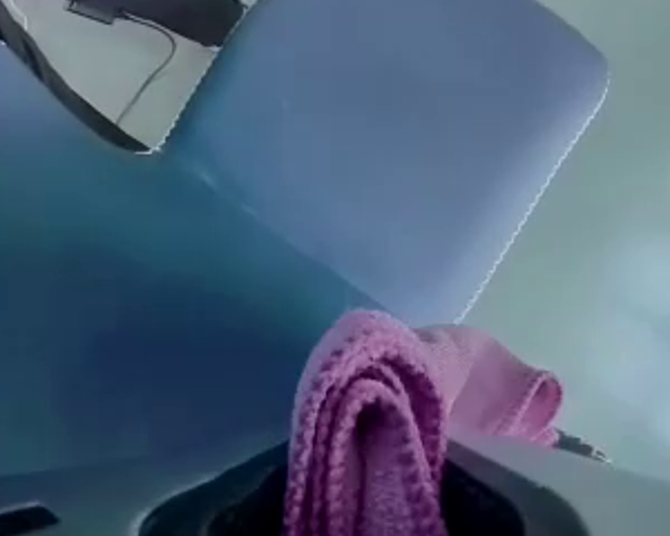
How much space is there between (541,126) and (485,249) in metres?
0.142

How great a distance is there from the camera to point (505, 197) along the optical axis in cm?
30.3

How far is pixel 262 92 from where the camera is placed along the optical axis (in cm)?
32.6

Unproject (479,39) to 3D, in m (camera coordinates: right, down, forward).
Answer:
(0.146, -0.239, 0.287)

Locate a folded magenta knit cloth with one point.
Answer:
(367, 494)

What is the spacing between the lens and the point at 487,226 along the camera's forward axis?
30.8 cm

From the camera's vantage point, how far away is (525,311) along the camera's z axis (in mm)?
720

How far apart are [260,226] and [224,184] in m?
0.063

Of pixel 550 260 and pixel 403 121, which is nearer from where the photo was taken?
pixel 403 121

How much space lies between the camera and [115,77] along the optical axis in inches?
31.67

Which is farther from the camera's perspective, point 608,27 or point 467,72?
point 608,27

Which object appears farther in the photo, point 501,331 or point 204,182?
point 501,331

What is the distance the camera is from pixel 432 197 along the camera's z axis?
1.024 feet

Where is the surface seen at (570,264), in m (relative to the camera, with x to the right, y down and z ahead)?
(0.558, -0.004, 0.687)

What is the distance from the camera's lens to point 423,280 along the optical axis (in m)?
0.321

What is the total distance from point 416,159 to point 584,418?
89.4 cm

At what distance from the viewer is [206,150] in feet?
1.120

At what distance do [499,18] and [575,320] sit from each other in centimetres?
71.9
